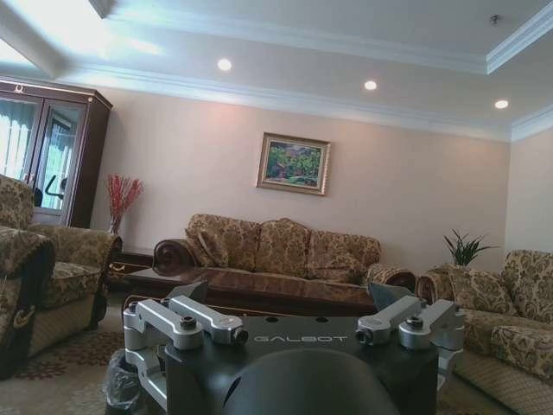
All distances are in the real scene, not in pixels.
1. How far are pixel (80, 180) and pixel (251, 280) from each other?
7.9 feet
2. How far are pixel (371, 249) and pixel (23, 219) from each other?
9.9 feet
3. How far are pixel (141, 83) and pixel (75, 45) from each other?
2.4 feet
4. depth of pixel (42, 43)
11.7 feet
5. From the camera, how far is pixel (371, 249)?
11.7 feet
